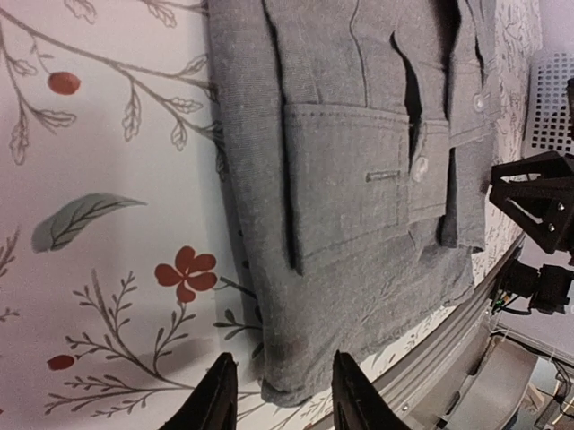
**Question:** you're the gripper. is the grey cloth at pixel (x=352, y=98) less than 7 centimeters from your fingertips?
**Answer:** No

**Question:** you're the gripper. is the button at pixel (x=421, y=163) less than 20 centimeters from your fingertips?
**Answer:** Yes

